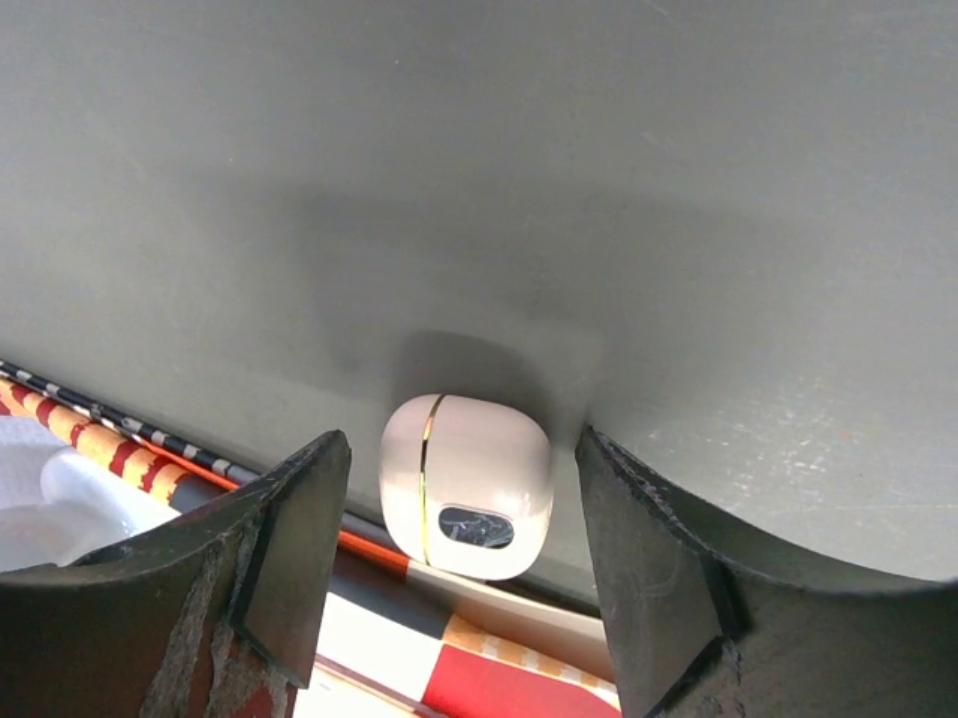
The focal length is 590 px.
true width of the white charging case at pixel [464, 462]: 4cm
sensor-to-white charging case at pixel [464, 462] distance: 14cm
